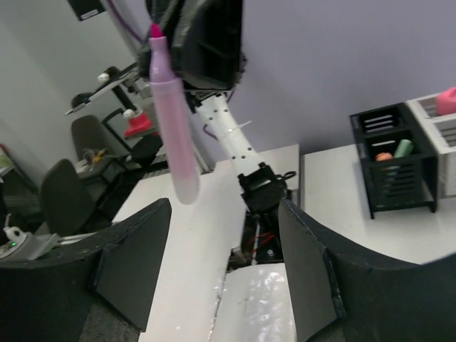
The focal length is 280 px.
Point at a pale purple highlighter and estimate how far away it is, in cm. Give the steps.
Location: (172, 108)
Endpoints: (154, 24), (191, 203)
Apparent size = √((191 - 154)² + (203 - 24)²) = 183 px
Actual size ≈ 10.5 cm
Depth = focal length × actual size / apparent size = 280 × 10.5 / 183 = 16.1 cm
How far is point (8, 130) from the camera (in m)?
2.357
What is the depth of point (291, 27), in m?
0.633
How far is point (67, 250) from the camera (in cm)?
8.0
